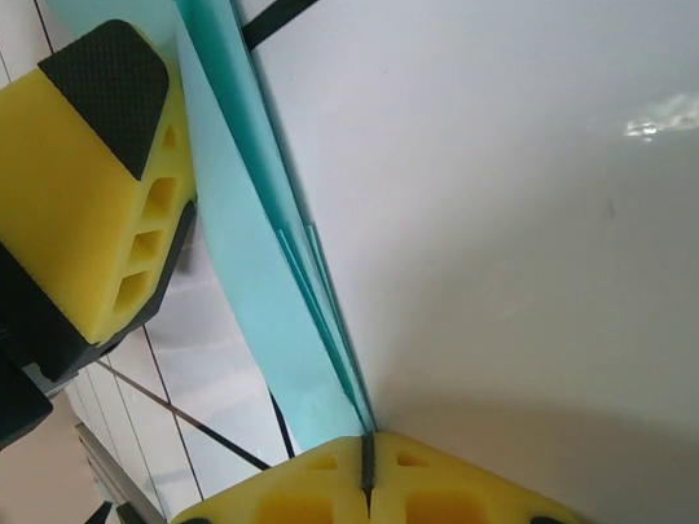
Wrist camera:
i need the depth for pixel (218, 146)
The camera is 98 millimeters from pixel (218, 146).
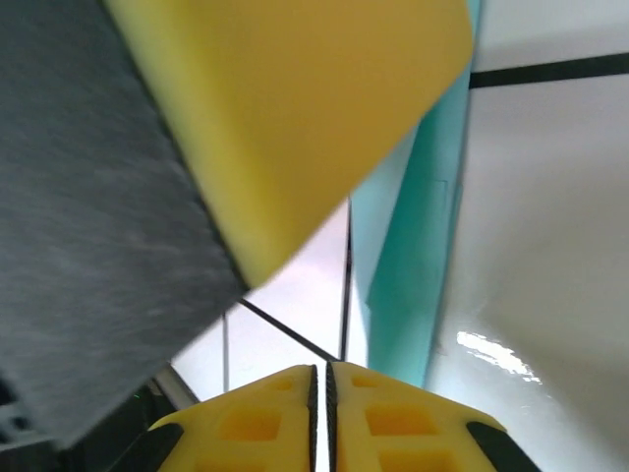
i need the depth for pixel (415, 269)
The camera is 118 millimeters from pixel (415, 269).
